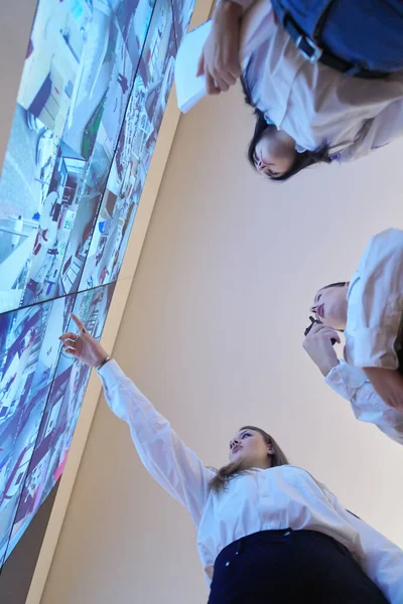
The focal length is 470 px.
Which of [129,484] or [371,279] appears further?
[129,484]

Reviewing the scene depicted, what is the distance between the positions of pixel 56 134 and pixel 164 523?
2.21 metres

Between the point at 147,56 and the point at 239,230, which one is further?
the point at 239,230

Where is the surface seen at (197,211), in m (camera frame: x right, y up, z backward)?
(-0.02, 0.51, -2.68)

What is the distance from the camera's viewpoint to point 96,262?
1608mm

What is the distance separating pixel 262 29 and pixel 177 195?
6.26 ft

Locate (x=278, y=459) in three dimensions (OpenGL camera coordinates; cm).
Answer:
(31, -63, -188)

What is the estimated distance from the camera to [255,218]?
8.71 feet

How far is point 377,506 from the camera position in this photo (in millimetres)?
2650

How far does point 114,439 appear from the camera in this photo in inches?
102

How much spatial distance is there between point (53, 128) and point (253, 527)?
1.21m

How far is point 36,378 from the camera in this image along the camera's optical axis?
129cm

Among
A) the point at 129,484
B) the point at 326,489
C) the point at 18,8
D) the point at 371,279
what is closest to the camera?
the point at 18,8

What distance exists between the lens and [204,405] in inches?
103

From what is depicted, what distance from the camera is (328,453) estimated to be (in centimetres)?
262

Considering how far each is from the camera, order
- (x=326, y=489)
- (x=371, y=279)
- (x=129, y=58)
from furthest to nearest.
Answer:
1. (x=326, y=489)
2. (x=129, y=58)
3. (x=371, y=279)

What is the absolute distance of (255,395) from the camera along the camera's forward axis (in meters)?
2.61

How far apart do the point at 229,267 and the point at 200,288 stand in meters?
0.20

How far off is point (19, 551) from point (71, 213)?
1.35 m

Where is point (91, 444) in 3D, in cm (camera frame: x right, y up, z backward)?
(-61, -78, -260)

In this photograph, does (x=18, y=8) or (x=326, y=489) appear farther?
(x=326, y=489)

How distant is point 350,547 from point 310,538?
0.66 ft

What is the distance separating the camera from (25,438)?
1.34 metres
